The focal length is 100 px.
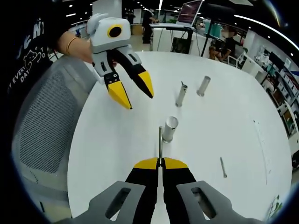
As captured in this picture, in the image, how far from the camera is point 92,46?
115mm

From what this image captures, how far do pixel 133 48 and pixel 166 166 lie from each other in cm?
328.2

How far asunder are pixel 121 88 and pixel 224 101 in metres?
0.317

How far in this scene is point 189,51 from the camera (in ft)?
5.533

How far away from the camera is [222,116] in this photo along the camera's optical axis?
0.242 meters

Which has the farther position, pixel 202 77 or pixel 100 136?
pixel 202 77

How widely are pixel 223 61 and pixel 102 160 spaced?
2490mm

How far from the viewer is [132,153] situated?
177 millimetres

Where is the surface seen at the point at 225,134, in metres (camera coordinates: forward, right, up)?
(0.207, 0.181, -0.054)

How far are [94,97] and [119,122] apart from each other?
0.426ft

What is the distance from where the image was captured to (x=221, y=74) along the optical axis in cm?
39.7

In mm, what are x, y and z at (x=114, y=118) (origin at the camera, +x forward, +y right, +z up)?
(221, -98, -11)

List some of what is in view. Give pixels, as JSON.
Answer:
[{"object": "held cotter pin", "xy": [160, 140]}]

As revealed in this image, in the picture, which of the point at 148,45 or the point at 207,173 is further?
the point at 148,45

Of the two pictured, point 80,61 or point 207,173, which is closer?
point 207,173

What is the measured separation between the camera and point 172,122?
0.147 meters

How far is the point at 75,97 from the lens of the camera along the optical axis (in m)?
0.256

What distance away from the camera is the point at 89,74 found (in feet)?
0.971
